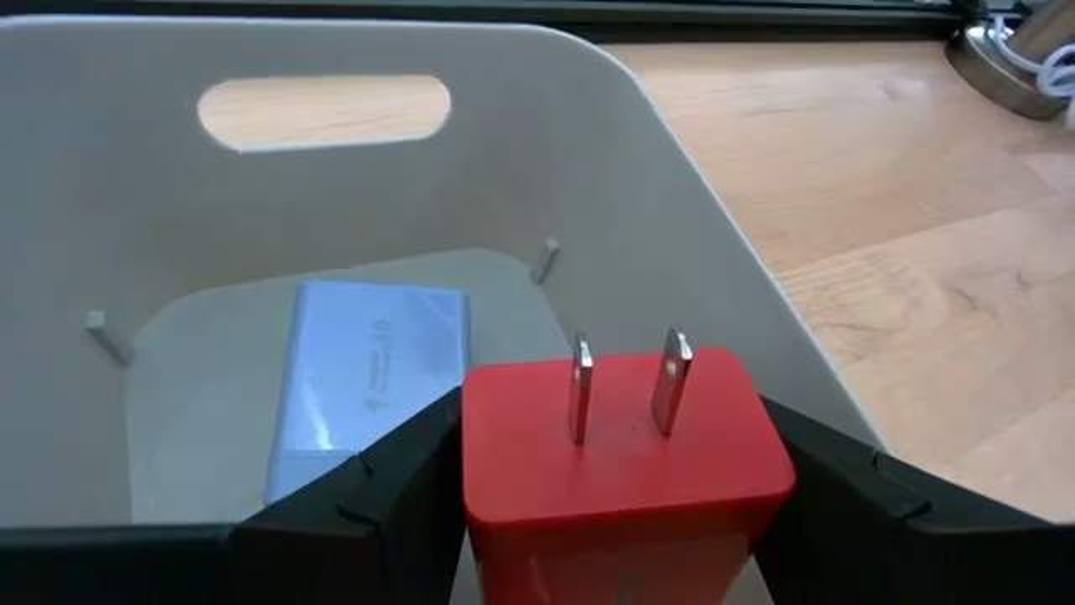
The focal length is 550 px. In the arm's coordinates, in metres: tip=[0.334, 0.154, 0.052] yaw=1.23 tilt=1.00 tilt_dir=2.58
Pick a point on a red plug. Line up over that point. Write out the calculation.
Red plug: at (622, 462)
Going straight down, the gripper lands at: (592, 403)
Offset right in the picture ≈ -0.008 m (measured parallel to the ground, though from here the point appears right of the landing spot)
Offset up in the picture ≈ -0.021 m
Picture right, in the arm's axes = (cos(yaw), sin(yaw)) = (cos(1.23), sin(1.23)) = (0.334, 0.942)
Picture up, in the arm's axes = (-sin(yaw), cos(yaw)) = (-0.942, 0.334)
Move = offset right × picture right + offset up × picture up = -0.008 × (0.334, 0.942) + (-0.021) × (-0.942, 0.334) = (0.017, -0.015) m
Goal = tip + move = (0.334, 0.154) + (0.017, -0.015) = (0.351, 0.139) m
Length of the move = √(0.017² + (-0.015)²) = 0.023 m
Lined up before moving (within 0.02 m)? 0.023 ≥ 0.02, so no
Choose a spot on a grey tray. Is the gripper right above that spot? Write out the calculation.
Grey tray: at (674, 200)
Going straight down, the gripper lands at: (592, 403)
Offset right in the picture ≈ 0.020 m
Offset up in the picture ≈ 0.052 m
Picture right, in the arm's axes = (cos(yaw), sin(yaw)) = (cos(1.23), sin(1.23)) = (0.334, 0.942)
Picture up, in the arm's axes = (-sin(yaw), cos(yaw)) = (-0.942, 0.334)
Move = offset right × picture right + offset up × picture up = 0.020 × (0.334, 0.942) + 0.052 × (-0.942, 0.334) = (-0.042, 0.036) m
Goal = tip + move = (0.334, 0.154) + (-0.042, 0.036) = (0.292, 0.190) m
Length of the move = √((-0.042)² + 0.036²) = 0.055 m
Lined up (within 0.02 m)? 0.055 ≥ 0.02, so no
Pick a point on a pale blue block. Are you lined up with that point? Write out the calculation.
Pale blue block: at (365, 378)
Going straight down, the gripper lands at: (592, 403)
Offset right in the picture ≈ -0.045 m
Offset up in the picture ≈ 0.015 m
Picture right, in the arm's axes = (cos(yaw), sin(yaw)) = (cos(1.23), sin(1.23)) = (0.334, 0.942)
Picture up, in the arm's axes = (-sin(yaw), cos(yaw)) = (-0.942, 0.334)
Move = offset right × picture right + offset up × picture up = -0.045 × (0.334, 0.942) + 0.015 × (-0.942, 0.334) = (-0.029, -0.037) m
Goal = tip + move = (0.334, 0.154) + (-0.029, -0.037) = (0.305, 0.117) m
Length of the move = √((-0.029)² + (-0.037)²) = 0.047 m
Lined up (within 0.02 m)? 0.047 ≥ 0.02, so no
